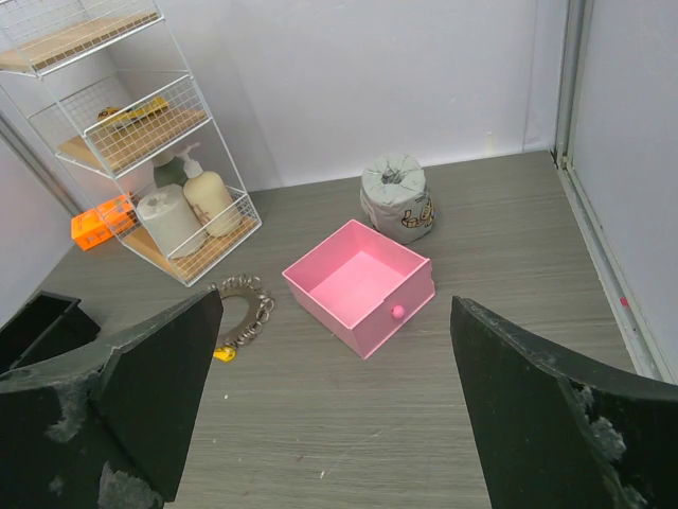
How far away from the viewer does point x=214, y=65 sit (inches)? 31.6 inches
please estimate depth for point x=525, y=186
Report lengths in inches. 29.0 inches
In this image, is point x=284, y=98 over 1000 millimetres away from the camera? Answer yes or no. no
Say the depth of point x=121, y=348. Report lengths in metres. 0.091 metres
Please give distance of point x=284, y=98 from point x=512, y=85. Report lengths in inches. 17.0 inches
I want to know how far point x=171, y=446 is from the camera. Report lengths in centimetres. 10.9 centimetres
